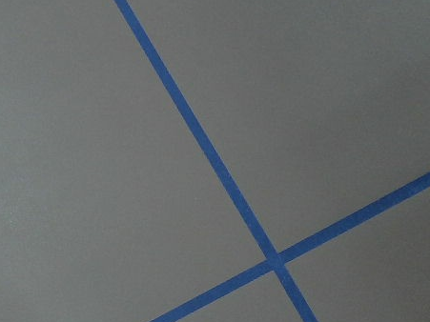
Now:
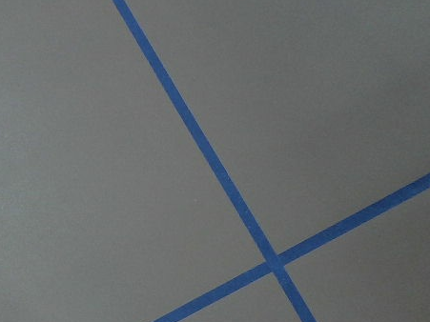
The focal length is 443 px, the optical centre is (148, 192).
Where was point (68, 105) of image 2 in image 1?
[68, 103]
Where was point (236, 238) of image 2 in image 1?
[237, 237]
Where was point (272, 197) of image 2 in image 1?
[272, 195]
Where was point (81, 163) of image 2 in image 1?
[81, 161]
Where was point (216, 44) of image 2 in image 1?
[217, 42]
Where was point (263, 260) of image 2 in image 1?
[264, 258]
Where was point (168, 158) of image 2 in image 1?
[168, 156]
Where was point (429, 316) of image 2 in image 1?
out of view
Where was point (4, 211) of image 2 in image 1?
[4, 210]
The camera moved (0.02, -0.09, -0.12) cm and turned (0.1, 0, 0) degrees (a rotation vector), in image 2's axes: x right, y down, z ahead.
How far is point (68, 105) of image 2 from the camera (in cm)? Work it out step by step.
Match in image 1: (68, 103)
Lens distortion: small
Without the rotation = (68, 103) rotated by (-0.1, 0, 0) degrees = (68, 104)
Disparity in y = 104 − 105 = -1 px, too small to triangulate
Depth ≈ 43.7 cm
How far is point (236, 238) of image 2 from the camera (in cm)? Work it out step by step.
Match in image 1: (237, 237)
Lens distortion: small
Without the rotation = (237, 237) rotated by (-0.1, 0, 0) degrees = (237, 238)
Disparity in x = 237 − 236 = 1 px, too small to triangulate
Depth ≈ 38.0 cm
